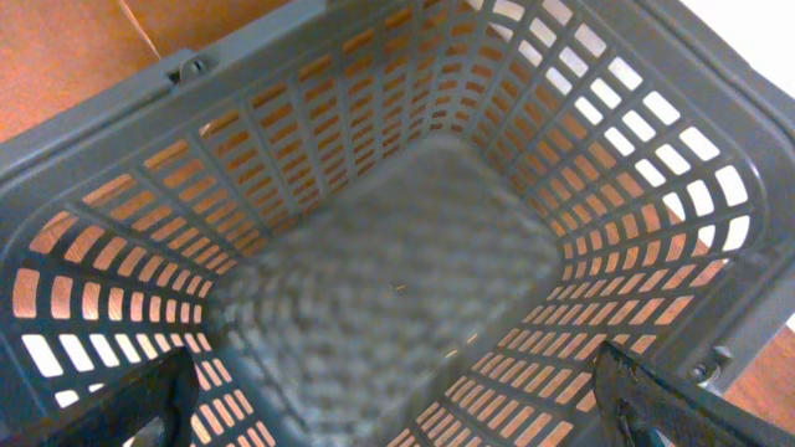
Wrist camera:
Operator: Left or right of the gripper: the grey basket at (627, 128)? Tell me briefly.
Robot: It's right for the grey basket.
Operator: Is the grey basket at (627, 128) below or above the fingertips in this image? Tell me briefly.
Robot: The grey basket at (627, 128) appears above the fingertips in the image.
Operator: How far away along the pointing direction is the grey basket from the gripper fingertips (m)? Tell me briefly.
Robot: The grey basket is 0.237 m ahead.
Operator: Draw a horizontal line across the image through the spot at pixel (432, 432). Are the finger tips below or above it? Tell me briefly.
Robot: In the image, the finger tips are above the spot at pixel (432, 432).
